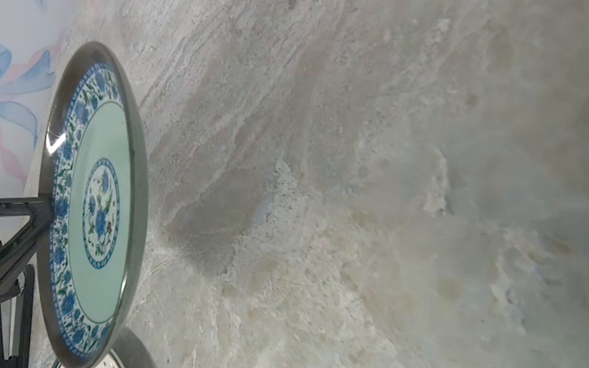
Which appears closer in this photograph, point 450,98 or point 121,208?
point 121,208

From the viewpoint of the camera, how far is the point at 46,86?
22.03 inches

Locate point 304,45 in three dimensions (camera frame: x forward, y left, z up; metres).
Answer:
(0.251, -0.002, 0.073)

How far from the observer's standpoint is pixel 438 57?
204 mm

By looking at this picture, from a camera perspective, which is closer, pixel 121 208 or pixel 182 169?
pixel 121 208

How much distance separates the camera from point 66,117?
21.5 centimetres

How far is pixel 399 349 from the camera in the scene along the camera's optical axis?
180mm

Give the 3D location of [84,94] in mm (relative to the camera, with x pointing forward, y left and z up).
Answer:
(198, 110, 46)

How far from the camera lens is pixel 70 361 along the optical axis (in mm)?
173

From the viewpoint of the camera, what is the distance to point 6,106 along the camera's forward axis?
1.709 feet

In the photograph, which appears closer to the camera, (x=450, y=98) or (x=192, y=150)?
(x=450, y=98)

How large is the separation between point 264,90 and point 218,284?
11.6 centimetres

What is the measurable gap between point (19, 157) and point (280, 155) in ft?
1.672

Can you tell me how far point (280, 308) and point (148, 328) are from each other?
12.0 centimetres

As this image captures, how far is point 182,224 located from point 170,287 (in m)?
0.043

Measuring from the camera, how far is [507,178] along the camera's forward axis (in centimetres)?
17.7

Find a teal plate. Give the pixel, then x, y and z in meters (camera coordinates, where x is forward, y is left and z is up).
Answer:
[97, 205], at (0.191, 0.100, -0.009)

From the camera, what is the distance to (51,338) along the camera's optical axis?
0.191 metres
